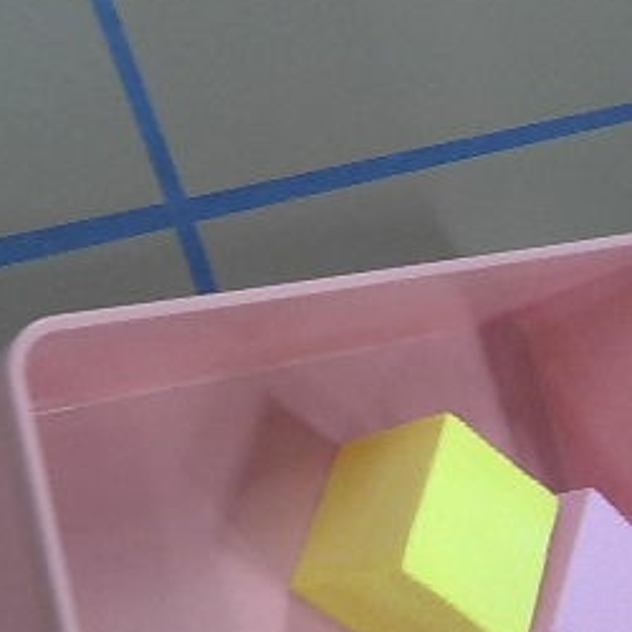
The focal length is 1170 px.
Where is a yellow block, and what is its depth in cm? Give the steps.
Pixel: (428, 537)
Edge pixels: (323, 501), (539, 580)
Apparent span = √((539 - 323)² + (580 - 501)²) = 230 px
Actual span ≈ 8.2 cm
Depth = focal length × actual span / apparent span = 1170 × 8.2 / 230 = 41.7 cm
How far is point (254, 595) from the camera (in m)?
0.418
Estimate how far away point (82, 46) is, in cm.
44.7
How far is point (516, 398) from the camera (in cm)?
52.9
